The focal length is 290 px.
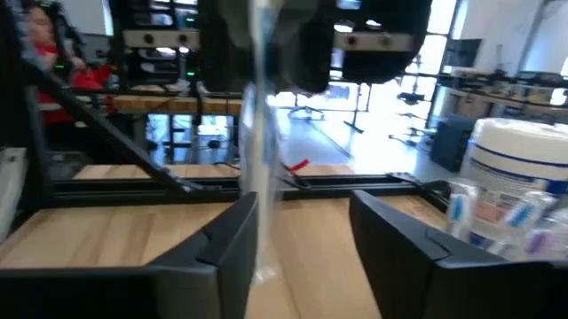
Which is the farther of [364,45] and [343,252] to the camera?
[343,252]

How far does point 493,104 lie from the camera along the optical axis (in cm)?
319.4

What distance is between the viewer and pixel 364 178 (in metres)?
0.647

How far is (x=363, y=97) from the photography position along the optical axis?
15.288 ft

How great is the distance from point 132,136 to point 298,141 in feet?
7.672

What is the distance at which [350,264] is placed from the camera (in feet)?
1.327

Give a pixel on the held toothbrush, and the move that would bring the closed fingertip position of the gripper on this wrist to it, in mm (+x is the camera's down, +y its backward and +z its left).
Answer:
(262,151), offset (-22, -36, 21)

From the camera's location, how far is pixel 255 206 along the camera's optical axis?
91mm

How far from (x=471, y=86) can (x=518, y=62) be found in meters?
0.513

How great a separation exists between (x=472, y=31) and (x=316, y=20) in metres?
4.585

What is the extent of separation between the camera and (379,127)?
14.727ft

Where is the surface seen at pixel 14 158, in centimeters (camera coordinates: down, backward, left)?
(0.2, -42.2, 39.5)

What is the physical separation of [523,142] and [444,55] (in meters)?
4.316

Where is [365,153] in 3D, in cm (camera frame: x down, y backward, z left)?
(-4.0, -337.9, -96.7)

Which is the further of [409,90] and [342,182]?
[409,90]

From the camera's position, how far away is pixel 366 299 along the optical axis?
0.347 m

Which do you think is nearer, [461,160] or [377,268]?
[377,268]

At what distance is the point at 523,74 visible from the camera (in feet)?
10.676
